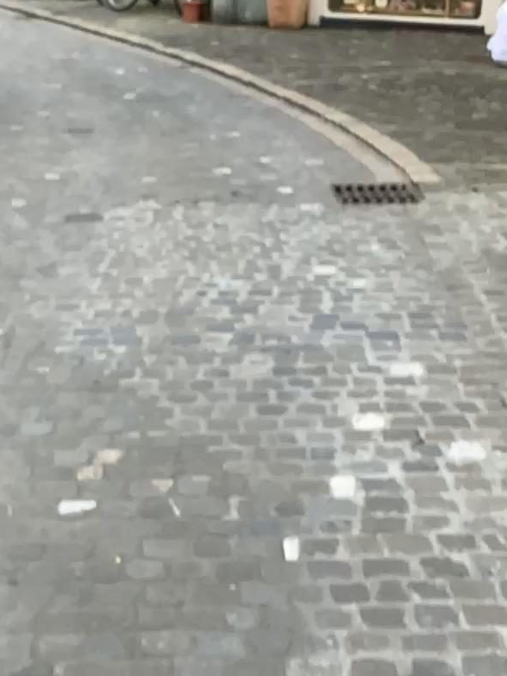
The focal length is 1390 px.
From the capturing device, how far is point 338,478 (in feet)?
11.6

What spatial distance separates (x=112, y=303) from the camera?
190 inches

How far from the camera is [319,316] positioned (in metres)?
4.72

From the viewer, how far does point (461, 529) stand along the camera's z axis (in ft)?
10.7

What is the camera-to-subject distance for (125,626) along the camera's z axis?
2.87 meters

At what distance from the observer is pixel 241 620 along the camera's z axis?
290 cm

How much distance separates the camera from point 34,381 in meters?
4.16
